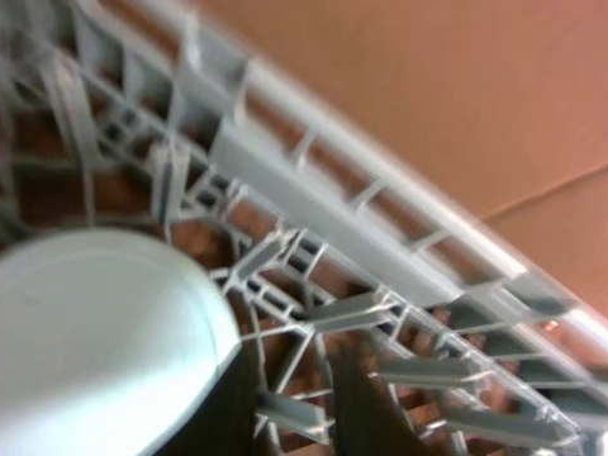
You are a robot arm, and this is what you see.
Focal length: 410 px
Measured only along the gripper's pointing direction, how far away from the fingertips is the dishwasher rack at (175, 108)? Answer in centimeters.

16.1 cm more.

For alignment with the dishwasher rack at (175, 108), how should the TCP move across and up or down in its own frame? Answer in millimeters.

The gripper should go 62 mm left and 36 mm up.

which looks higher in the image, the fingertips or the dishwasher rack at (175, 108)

In the image, the dishwasher rack at (175, 108) appears higher than the fingertips.

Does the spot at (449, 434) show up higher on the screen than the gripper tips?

No.

